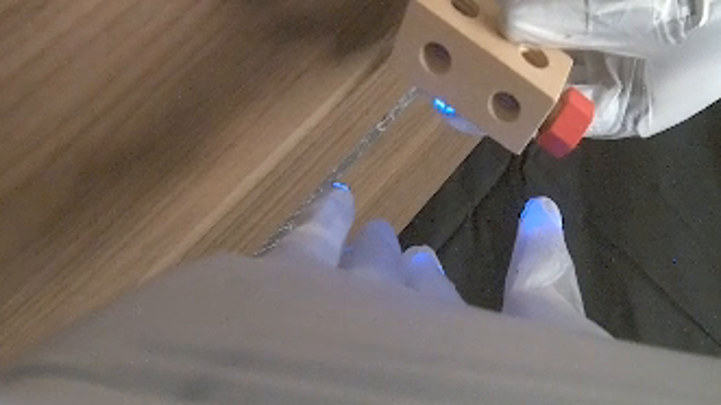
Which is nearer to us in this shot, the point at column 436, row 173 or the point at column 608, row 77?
the point at column 608, row 77
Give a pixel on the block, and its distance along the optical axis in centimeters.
column 489, row 62, 18cm
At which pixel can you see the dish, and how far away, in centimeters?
I don't see any dish in this image.
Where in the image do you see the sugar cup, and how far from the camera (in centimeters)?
I can't spot any sugar cup.
